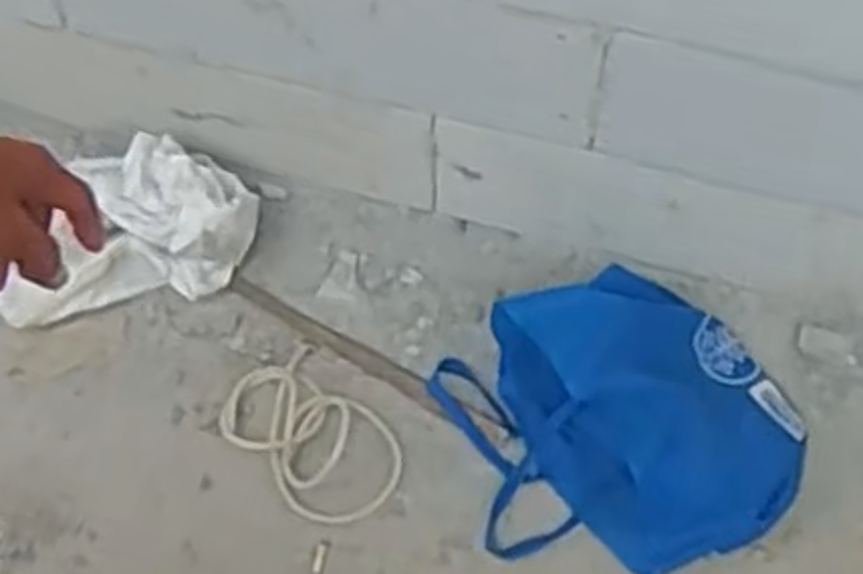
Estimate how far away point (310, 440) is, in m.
1.377
